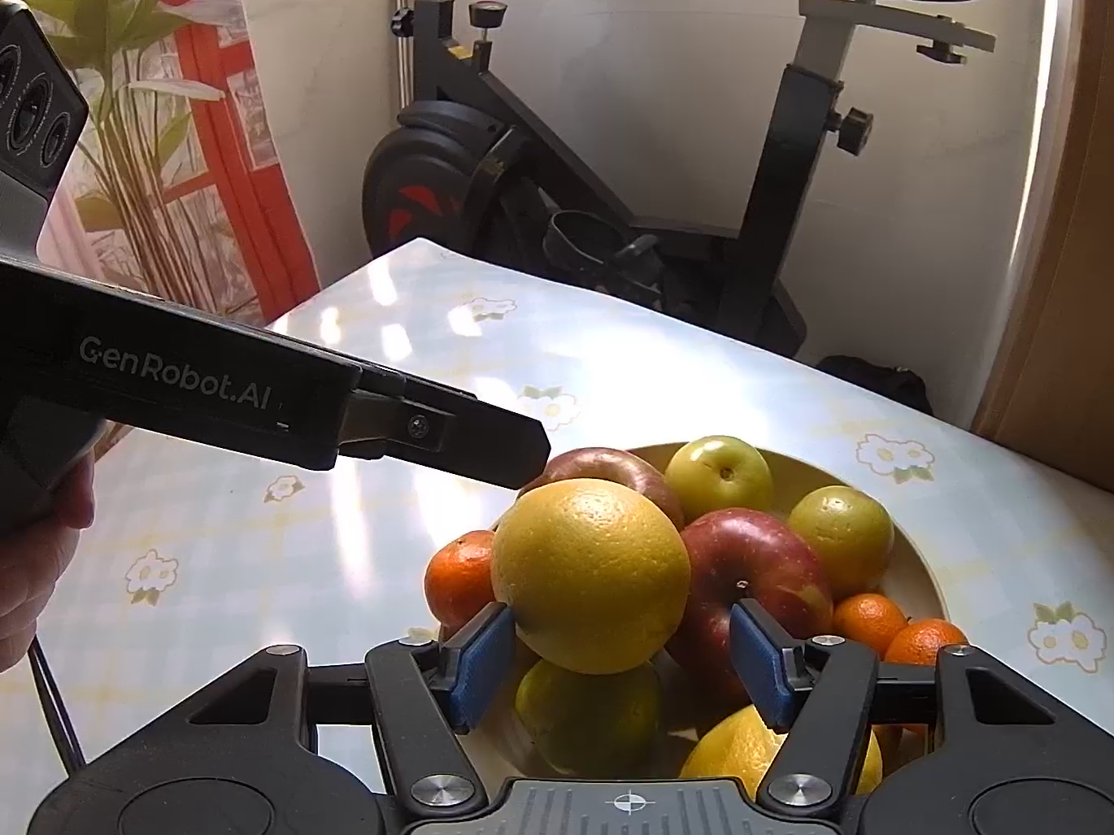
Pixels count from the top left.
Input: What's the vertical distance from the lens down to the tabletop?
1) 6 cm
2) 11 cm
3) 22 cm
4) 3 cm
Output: 3
